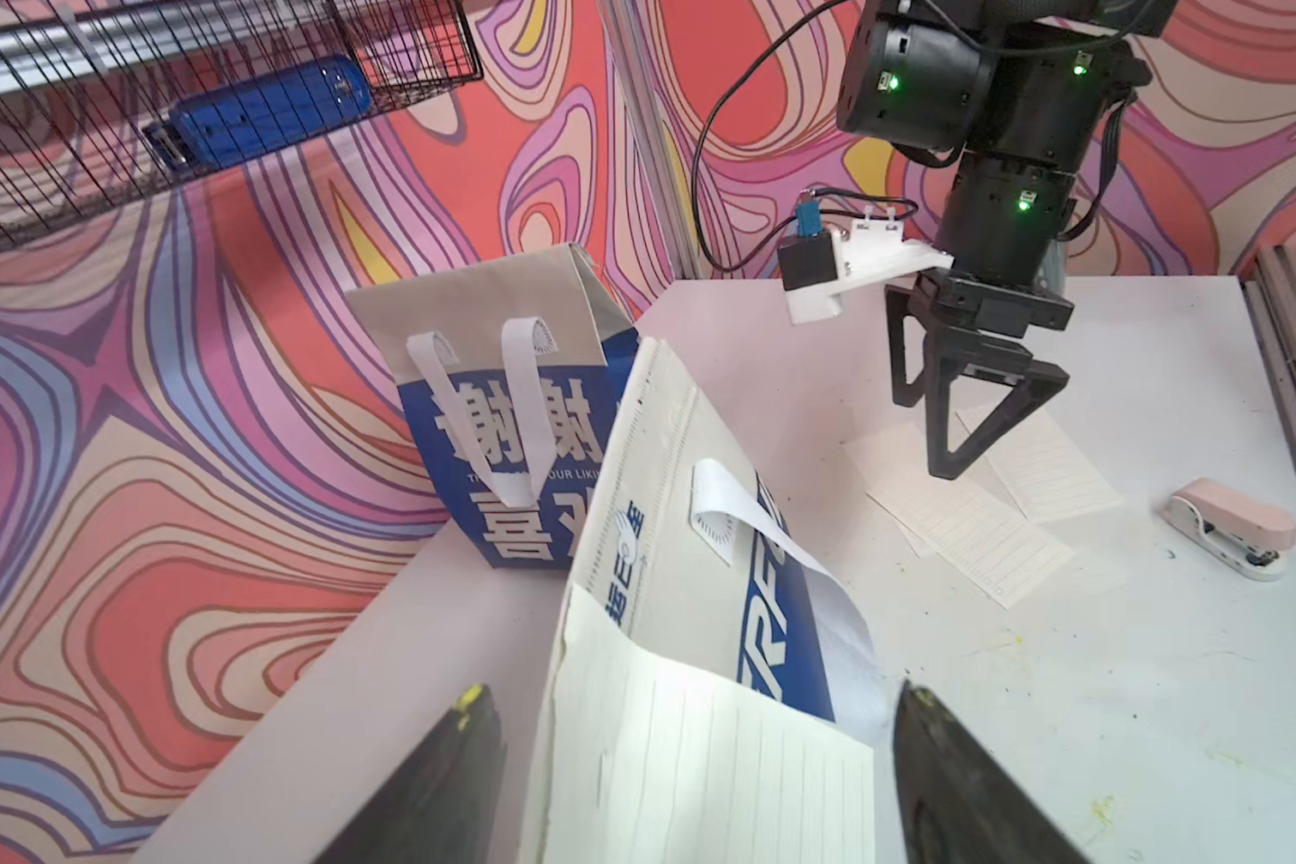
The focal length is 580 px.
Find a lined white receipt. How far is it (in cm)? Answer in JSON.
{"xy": [1056, 484], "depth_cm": 46.0}
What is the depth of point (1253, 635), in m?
0.343
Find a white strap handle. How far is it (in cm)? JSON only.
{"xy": [524, 341], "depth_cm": 38.0}
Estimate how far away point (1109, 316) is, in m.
0.599
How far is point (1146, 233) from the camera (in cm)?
66.4
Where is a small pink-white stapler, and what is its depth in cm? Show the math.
Position in the image: (1250, 534)
Edge pixels: (1217, 556), (1243, 494)
Size in the image = sqrt((1243 - 1217)^2 + (556 - 494)^2) = 67 px
Physical size ≈ 4.2 cm
Distance = focal length * physical size / size in the image = 580 * 4.2 / 67 = 36.4 cm
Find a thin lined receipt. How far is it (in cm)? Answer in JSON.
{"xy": [713, 795], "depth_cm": 15.9}
